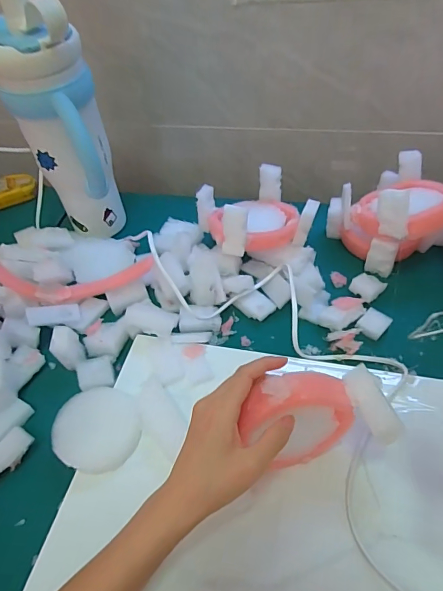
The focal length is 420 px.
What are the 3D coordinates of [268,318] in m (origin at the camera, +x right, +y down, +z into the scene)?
(0.054, 0.026, 0.481)

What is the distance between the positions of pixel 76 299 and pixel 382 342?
0.36 metres

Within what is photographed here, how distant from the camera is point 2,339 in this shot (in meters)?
0.45

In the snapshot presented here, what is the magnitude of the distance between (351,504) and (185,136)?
0.64 metres

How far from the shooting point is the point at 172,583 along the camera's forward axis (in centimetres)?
31.1

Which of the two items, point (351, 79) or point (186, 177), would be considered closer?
point (351, 79)

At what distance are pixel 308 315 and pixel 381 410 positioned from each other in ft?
0.62

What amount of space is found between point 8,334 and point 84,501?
20.2 cm

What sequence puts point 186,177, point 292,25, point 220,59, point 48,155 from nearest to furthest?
point 48,155
point 292,25
point 220,59
point 186,177

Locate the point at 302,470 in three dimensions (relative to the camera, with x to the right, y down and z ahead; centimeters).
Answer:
(7.1, 15.4, 36.0)

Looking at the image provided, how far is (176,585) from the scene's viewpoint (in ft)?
1.02

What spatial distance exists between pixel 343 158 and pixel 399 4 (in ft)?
0.74

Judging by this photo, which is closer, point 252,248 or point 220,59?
point 252,248

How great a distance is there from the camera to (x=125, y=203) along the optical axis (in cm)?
63.7

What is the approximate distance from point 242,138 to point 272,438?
575 millimetres

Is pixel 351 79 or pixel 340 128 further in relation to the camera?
pixel 340 128

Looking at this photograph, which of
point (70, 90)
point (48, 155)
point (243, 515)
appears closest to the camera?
point (243, 515)

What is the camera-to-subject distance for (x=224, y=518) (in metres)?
0.33

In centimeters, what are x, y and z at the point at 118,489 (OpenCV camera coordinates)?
(-9.4, 17.7, 37.6)

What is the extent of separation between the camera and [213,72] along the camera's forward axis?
0.66 m

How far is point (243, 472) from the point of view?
276mm

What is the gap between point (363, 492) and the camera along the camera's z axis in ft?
1.14

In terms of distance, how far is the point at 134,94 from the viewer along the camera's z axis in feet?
2.32
